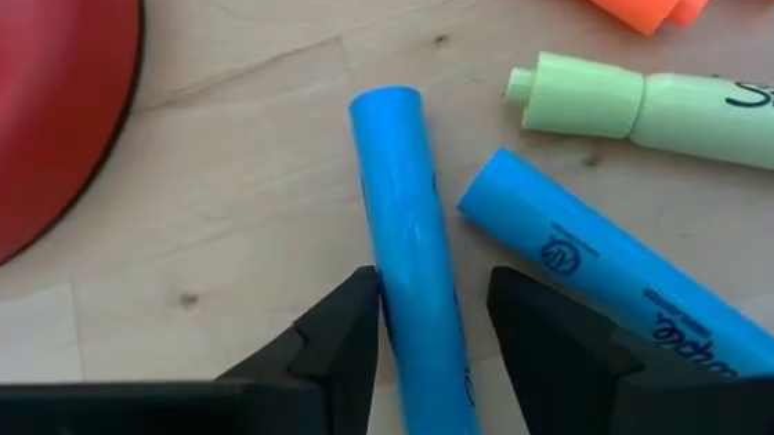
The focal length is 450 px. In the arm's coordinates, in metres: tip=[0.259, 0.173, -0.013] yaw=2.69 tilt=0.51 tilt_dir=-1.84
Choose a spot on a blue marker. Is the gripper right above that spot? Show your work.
Blue marker: pixel (408, 228)
Spot straight below the gripper: (432, 283)
Offset right in the image ≈ -0.005 m
Offset up in the image ≈ 0.012 m
Image right, in the arm's axes = (cos(yaw), sin(yaw)) = (cos(2.69), sin(2.69)) = (-0.900, 0.436)
Image up, in the arm's axes = (-sin(yaw), cos(yaw)) = (-0.436, -0.900)
Move = offset right * image right + offset up * image up = -0.005 * (-0.900, 0.436) + 0.012 * (-0.436, -0.900) = (-0.001, -0.013) m
New position = tip + move = (0.259, 0.173) + (-0.001, -0.013) = (0.258, 0.160) m
Length of the move = sqrt((-0.001)^2 + (-0.013)^2) = 0.013 m
Lined up (within 0.02 m)? 0.013 < 0.02, so yes
